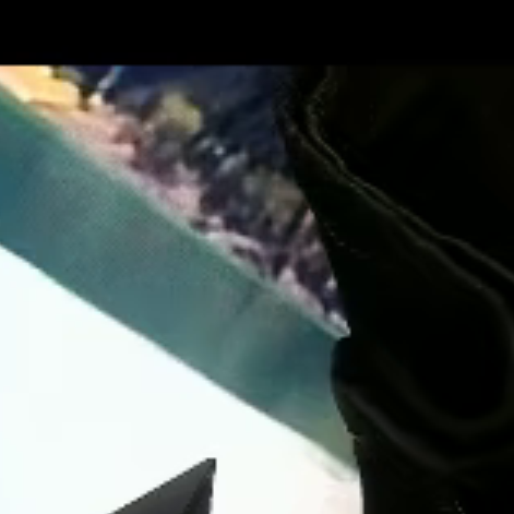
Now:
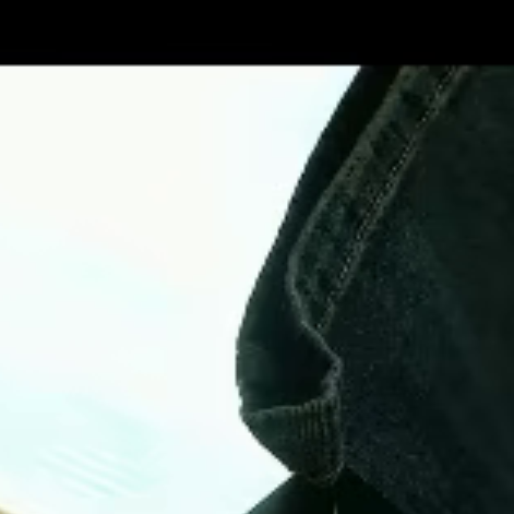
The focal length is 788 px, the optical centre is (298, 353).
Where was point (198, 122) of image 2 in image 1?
out of view
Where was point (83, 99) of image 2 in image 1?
out of view
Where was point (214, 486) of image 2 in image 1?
out of view
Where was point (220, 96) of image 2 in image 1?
out of view
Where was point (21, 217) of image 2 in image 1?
out of view
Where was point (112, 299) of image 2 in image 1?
out of view
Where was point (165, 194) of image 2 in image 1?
out of view
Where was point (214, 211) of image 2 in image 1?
out of view
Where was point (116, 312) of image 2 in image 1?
out of view
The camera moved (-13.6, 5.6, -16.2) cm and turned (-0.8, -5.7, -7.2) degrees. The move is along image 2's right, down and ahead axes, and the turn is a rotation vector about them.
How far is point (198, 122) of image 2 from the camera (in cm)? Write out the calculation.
Same point in image 1: out of view, so can't triangulate
Depth ≈ 29.2 cm
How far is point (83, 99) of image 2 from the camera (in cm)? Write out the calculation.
Same point in image 1: out of view, so can't triangulate
Depth ≈ 28.1 cm
